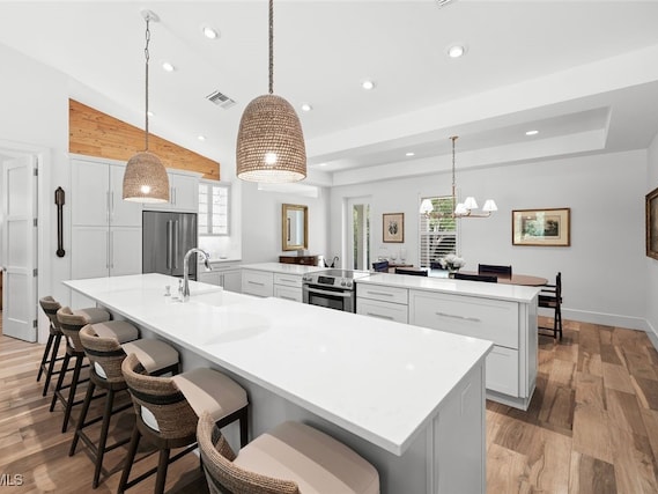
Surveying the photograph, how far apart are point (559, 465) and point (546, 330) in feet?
10.4

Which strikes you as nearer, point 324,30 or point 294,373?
point 294,373

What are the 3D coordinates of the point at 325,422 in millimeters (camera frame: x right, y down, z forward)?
(-16, 651, 1198)

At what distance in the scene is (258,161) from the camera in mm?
1343

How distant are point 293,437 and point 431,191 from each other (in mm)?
6025

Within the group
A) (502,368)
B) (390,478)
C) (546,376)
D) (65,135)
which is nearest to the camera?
(390,478)

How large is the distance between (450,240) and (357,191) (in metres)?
2.40

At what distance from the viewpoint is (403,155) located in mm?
5922

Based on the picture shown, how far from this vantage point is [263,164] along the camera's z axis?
1.35 meters

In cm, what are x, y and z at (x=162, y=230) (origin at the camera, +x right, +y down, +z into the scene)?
(-249, -24, 469)

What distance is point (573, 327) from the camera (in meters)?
4.85

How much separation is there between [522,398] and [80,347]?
10.5 feet

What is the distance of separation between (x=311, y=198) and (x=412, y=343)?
20.8 ft

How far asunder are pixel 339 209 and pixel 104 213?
4991 millimetres

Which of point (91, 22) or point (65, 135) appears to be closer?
point (91, 22)

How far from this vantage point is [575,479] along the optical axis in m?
1.88

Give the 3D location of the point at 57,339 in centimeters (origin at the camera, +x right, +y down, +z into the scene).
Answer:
(-228, 78, 260)

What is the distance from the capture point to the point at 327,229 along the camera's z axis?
8063mm

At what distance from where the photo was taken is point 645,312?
4685 mm

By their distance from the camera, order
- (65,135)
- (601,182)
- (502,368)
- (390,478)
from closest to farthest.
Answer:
(390,478)
(502,368)
(65,135)
(601,182)

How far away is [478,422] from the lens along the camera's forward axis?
4.59 feet

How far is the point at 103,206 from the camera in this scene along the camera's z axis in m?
4.15

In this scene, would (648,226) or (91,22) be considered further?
(648,226)
